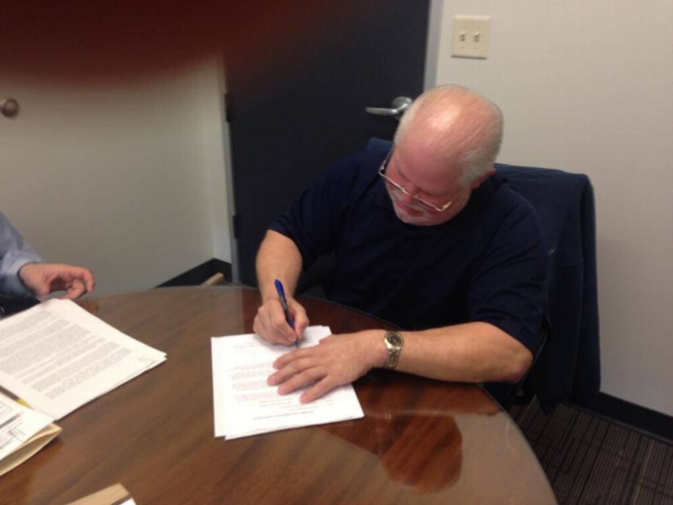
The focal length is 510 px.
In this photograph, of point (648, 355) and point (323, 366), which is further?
point (648, 355)

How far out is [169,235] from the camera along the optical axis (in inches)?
92.4

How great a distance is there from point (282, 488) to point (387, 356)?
11.2 inches

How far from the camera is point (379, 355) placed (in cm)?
84

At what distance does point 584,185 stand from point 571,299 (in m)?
0.28

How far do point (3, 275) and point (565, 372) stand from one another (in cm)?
134

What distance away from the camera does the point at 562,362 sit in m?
1.32

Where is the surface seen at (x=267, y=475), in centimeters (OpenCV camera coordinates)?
(-9, 28, 65)

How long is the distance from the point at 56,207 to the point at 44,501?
1.45 metres

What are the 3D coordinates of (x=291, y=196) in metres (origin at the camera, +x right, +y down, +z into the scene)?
(-0.20, -0.25, 2.29)

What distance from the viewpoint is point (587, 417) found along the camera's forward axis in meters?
1.75

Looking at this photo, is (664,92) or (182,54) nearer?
(182,54)

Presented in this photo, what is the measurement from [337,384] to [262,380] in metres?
0.12

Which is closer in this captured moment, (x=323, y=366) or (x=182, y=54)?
(x=182, y=54)

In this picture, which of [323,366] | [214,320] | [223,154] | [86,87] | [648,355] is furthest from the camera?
[223,154]

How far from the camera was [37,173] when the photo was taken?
1.58m

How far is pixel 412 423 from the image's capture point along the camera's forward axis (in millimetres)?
750

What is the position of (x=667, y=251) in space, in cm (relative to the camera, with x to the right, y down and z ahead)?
(94, 0, 146)

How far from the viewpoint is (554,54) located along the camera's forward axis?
4.73 ft

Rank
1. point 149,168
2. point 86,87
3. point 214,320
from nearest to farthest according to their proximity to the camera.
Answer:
point 86,87
point 214,320
point 149,168

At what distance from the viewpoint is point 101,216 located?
1.98 m

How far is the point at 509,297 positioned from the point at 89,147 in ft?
2.53

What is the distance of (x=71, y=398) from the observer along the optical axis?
2.49ft
